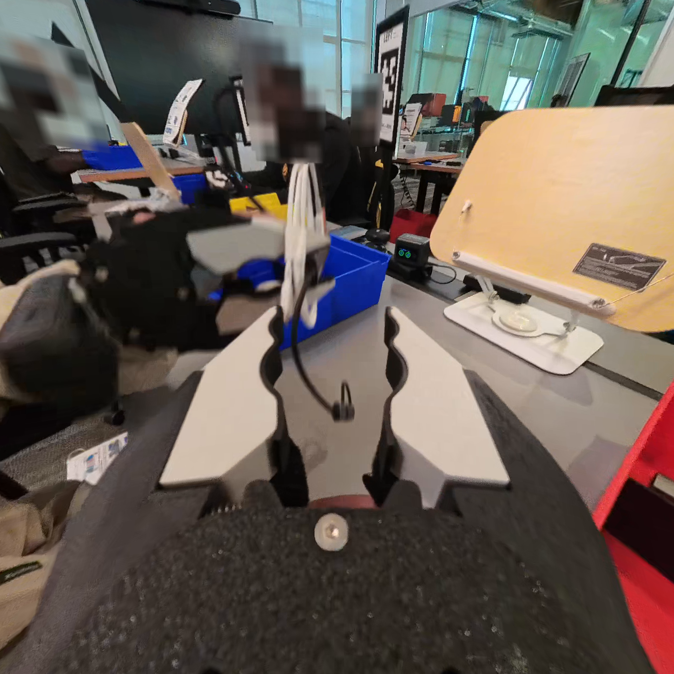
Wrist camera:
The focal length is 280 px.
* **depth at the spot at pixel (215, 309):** 19.7 centimeters
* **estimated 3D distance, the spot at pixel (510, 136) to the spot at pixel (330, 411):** 48.7 centimeters
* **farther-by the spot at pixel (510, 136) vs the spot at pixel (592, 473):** 12.4 centimeters
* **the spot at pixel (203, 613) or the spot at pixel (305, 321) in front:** the spot at pixel (203, 613)
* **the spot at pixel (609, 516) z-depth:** 24.9 centimeters
